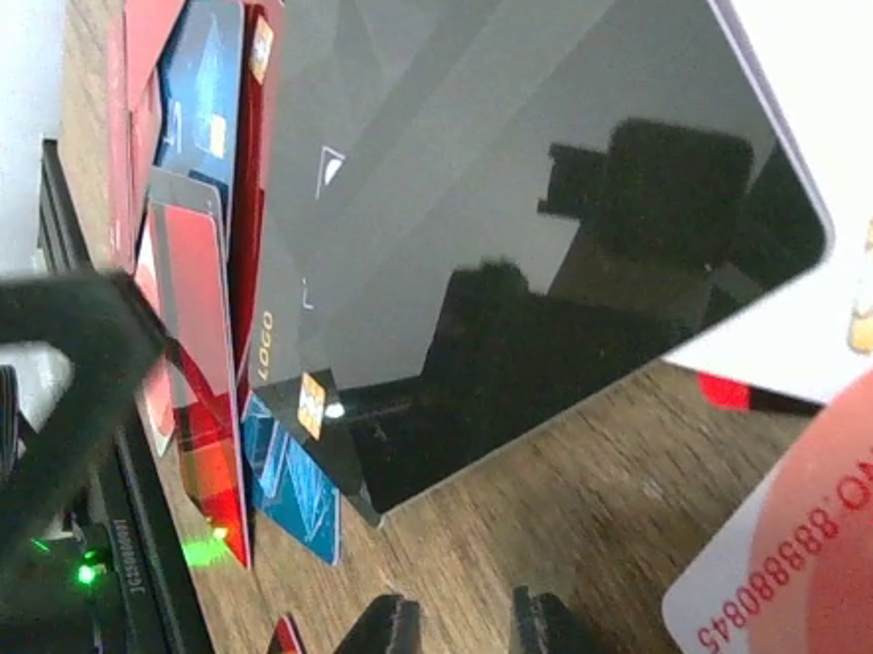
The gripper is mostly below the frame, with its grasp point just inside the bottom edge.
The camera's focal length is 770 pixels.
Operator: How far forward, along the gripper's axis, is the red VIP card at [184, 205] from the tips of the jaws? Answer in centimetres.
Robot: 11.4 cm
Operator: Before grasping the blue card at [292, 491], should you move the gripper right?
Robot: No
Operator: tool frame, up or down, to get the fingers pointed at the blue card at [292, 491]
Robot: Down
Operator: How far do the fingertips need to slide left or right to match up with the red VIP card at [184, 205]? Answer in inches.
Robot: Left 2.7 in
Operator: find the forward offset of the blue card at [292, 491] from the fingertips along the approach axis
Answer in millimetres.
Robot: 62 mm
